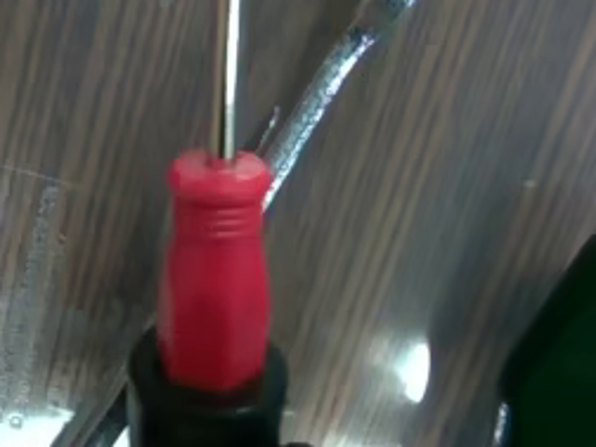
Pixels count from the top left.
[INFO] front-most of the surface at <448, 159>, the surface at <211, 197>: The surface at <211, 197>.
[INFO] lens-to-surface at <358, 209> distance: 4.4 inches.
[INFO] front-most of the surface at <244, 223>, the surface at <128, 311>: The surface at <244, 223>.
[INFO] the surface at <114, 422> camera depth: 4.4 inches.
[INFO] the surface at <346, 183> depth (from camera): 4.4 inches.
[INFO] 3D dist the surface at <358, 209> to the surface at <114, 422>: 1.9 inches.
